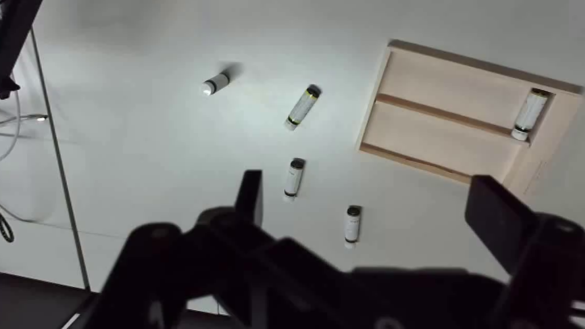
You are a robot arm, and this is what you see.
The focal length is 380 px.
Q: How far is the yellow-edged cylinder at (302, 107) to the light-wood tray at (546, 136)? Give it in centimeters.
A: 37.5
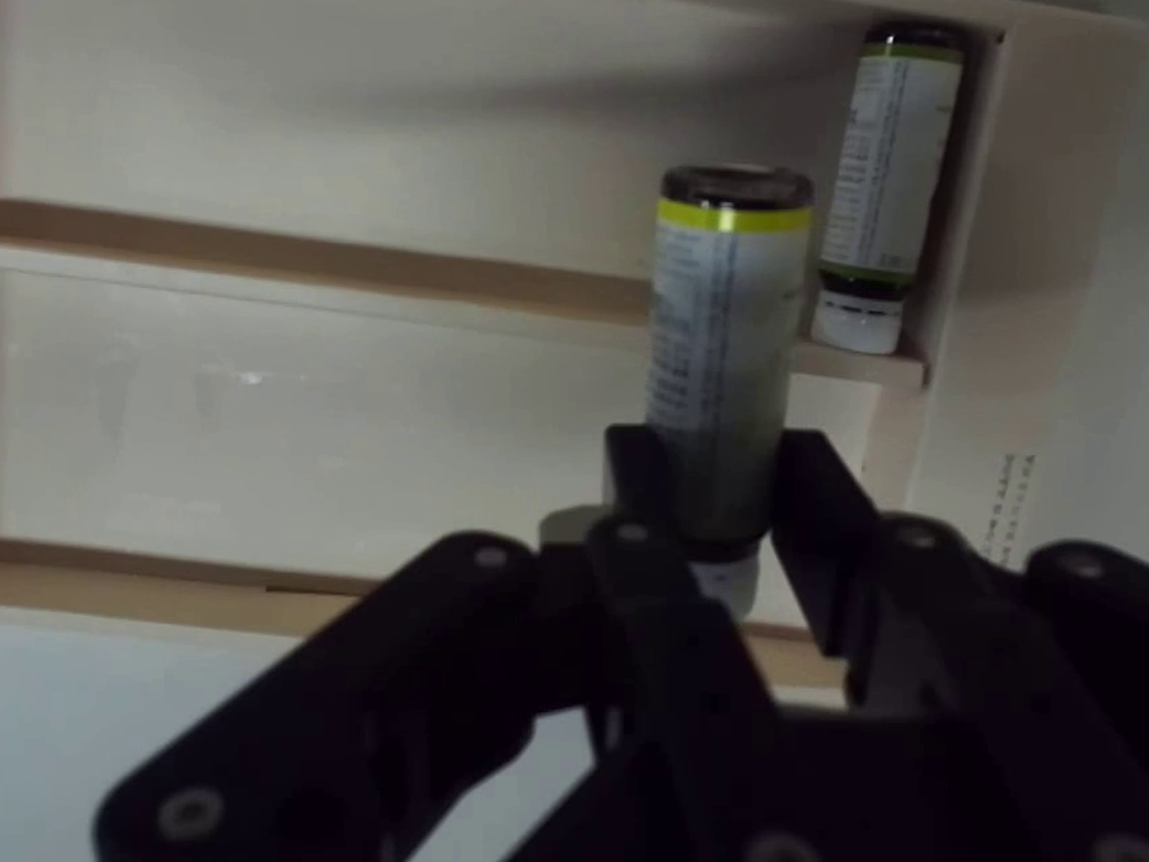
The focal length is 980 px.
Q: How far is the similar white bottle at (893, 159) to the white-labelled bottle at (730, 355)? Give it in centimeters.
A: 11.0
